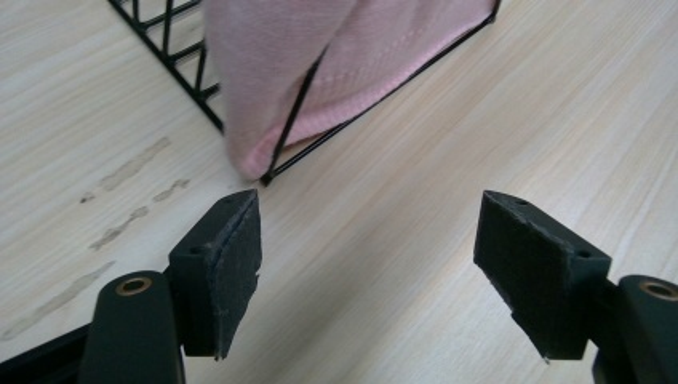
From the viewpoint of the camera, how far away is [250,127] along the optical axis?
0.437 feet

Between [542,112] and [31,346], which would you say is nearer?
[31,346]

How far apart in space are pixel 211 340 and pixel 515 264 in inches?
2.83

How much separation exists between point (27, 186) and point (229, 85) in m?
0.131

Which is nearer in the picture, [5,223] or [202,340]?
[202,340]

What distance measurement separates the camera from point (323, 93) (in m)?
0.173

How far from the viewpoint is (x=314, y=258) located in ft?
0.546

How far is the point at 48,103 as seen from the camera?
0.186m

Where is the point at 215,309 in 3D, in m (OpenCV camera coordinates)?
(-0.025, 0.024, 0.070)

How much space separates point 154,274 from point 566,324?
85mm

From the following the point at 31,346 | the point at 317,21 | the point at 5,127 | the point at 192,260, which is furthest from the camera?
the point at 5,127

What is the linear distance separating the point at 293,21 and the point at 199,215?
0.112 meters

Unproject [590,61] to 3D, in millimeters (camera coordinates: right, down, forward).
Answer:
(169, -88, 231)

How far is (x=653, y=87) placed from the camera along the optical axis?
227 mm

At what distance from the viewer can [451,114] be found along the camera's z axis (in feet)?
0.673

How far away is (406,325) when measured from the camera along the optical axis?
158 mm

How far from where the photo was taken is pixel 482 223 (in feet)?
0.333
